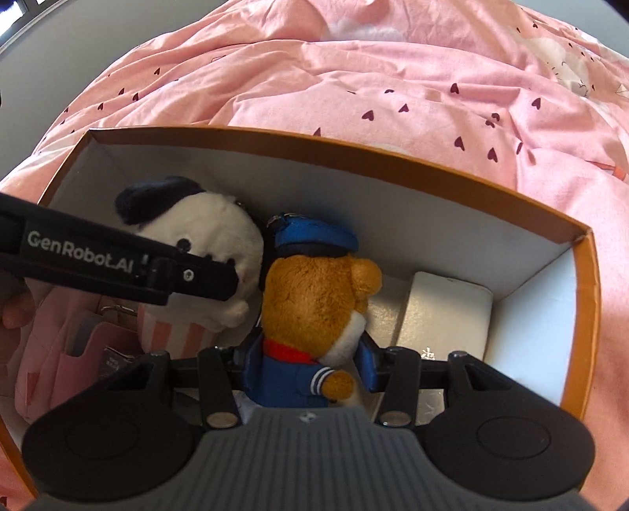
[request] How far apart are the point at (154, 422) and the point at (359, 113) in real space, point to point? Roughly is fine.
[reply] 10 in.
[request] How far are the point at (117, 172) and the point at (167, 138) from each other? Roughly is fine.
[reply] 3 in.
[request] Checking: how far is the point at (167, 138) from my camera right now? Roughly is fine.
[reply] 5 in.
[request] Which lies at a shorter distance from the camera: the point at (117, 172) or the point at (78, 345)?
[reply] The point at (78, 345).
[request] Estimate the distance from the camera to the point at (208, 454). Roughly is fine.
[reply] 2 in.
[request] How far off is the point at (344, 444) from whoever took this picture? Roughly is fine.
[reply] 2 in.
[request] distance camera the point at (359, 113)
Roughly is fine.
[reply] 9 in.
